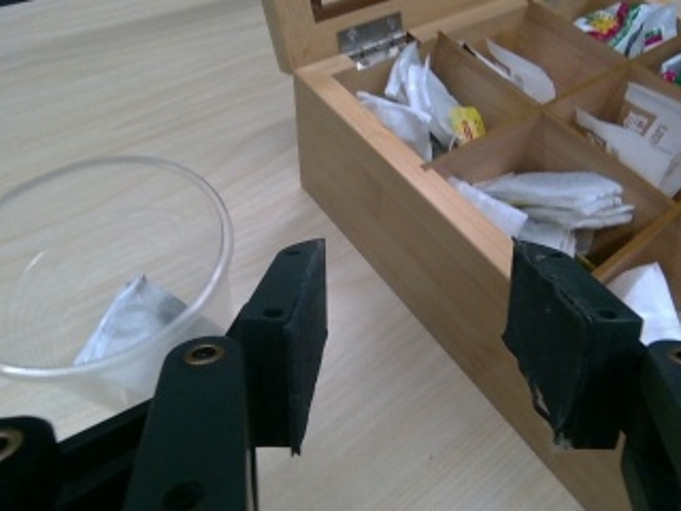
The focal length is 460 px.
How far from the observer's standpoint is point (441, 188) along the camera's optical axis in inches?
6.66

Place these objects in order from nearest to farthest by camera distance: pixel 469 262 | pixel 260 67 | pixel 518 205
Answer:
pixel 469 262 < pixel 518 205 < pixel 260 67

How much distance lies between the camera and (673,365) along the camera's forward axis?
0.06 meters

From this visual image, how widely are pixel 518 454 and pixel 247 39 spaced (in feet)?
1.10

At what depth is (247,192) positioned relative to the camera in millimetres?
267

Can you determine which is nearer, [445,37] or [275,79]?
[445,37]

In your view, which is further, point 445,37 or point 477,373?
point 445,37

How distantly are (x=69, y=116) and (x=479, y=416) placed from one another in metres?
0.30

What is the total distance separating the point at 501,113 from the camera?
0.714ft

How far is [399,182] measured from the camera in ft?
0.58

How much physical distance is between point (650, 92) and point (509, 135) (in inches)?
3.15

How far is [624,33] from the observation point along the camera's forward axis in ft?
0.86

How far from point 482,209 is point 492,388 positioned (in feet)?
0.26

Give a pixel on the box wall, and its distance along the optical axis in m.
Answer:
[409, 182], 0.172 m

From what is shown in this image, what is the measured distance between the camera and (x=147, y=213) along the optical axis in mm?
162

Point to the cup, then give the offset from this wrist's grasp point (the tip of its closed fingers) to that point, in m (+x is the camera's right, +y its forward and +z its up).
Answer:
(90, 265), offset (-0.106, 0.055, 0.004)

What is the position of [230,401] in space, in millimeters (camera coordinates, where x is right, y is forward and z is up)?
(-14, 61, -19)

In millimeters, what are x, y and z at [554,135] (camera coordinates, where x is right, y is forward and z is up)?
(96, 198, 54)

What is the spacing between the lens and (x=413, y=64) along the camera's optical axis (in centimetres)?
22.2
